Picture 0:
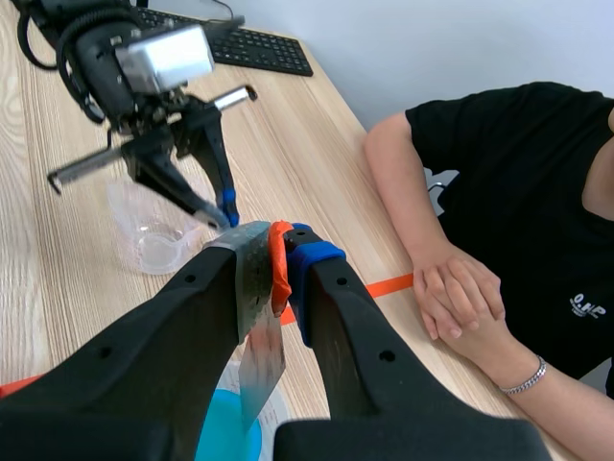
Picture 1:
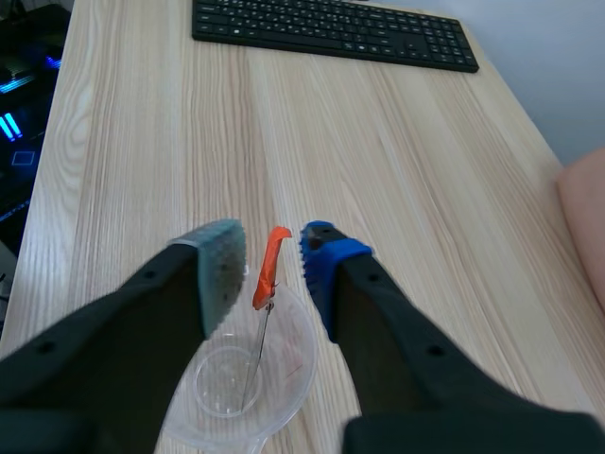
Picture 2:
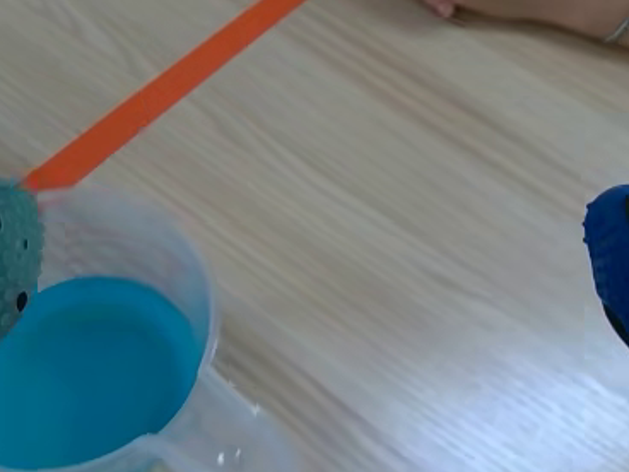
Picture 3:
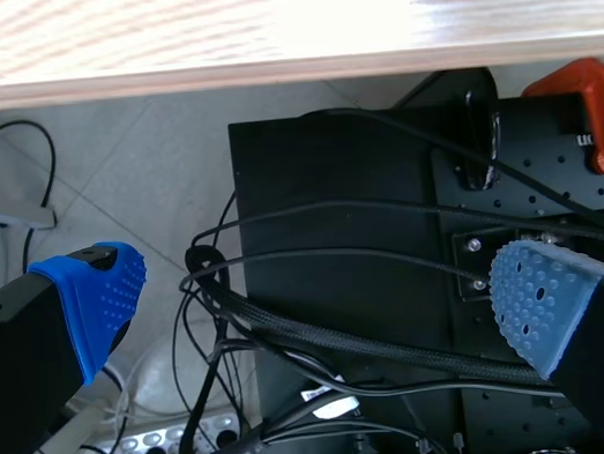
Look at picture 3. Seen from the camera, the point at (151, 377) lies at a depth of 33.9 inches.
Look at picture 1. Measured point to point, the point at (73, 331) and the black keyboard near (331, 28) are 21.3 inches apart.
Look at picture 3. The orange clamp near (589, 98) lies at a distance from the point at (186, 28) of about 14.9 inches.
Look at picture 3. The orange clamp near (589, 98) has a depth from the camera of 15.2 inches.
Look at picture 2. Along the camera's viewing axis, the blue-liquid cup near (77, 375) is 10.8 inches out.
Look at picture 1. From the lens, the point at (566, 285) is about 14.8 inches away.
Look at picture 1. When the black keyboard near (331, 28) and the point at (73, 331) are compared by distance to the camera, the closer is the point at (73, 331).
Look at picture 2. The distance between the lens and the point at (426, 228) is 13.8 inches.
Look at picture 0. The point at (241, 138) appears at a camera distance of 23.5 inches.
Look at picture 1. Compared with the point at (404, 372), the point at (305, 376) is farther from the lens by 5.1 inches.
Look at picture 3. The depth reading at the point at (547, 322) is 3.7 inches.
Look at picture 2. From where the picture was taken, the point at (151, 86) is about 14.6 inches away.
